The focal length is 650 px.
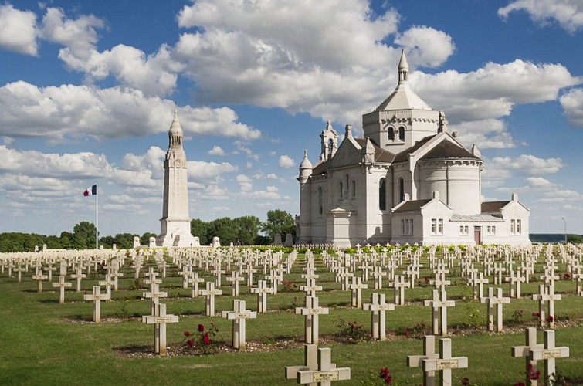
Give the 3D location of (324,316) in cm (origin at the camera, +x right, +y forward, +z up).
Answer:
(87, 1705, -326)

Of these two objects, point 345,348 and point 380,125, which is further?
point 380,125

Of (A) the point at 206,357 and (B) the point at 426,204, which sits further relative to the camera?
(B) the point at 426,204

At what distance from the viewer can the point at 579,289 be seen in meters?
22.4

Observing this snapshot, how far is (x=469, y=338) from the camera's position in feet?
45.4

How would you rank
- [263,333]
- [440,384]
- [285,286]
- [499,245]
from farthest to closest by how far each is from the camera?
[499,245], [285,286], [263,333], [440,384]

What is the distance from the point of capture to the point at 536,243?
68250 millimetres

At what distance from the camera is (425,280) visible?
2688 cm

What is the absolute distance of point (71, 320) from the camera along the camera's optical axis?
17.0 metres

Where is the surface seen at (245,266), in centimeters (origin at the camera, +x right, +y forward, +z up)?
(-248, 3475, -395)

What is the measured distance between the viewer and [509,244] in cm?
6594

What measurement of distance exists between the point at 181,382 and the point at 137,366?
153 centimetres

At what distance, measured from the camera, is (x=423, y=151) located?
71938 millimetres

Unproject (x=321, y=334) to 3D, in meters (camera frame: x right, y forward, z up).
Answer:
(0.67, 14.48, -3.16)

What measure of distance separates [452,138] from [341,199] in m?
14.7

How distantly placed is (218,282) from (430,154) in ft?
162

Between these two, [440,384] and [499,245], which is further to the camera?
[499,245]

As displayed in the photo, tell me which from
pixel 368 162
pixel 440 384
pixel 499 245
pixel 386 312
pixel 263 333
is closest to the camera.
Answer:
pixel 440 384

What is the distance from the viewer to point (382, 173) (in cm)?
7444

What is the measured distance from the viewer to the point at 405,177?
7238 centimetres

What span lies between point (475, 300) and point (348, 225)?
52.8 m

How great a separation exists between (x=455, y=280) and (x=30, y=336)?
18.3 meters

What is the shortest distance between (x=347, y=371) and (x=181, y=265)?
27.6 m
